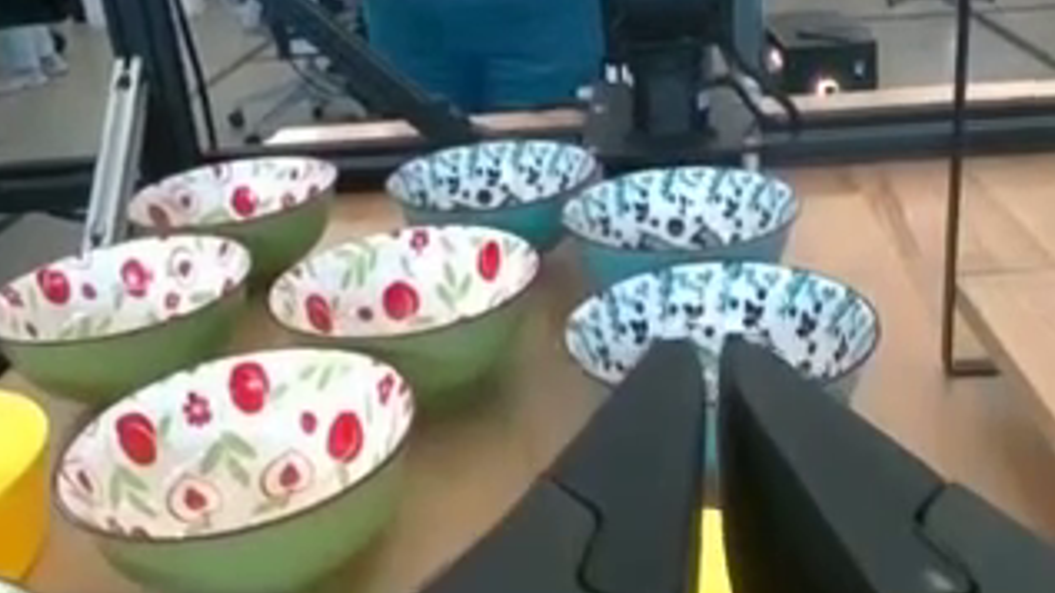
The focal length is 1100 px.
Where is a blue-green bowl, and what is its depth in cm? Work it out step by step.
Position in the image: (680, 214)
Edge pixels: (572, 237), (796, 203)
Apparent span = √((796 - 572)² + (237 - 203)²) = 227 px
Physical span ≈ 11.6 cm
Distance from the camera = focal length × physical span / apparent span = 1100 × 11.6 / 227 = 56.2 cm
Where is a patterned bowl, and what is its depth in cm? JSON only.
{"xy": [404, 294], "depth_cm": 54.1}
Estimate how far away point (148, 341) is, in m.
0.47
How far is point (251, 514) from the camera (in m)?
0.41
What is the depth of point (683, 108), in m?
0.72
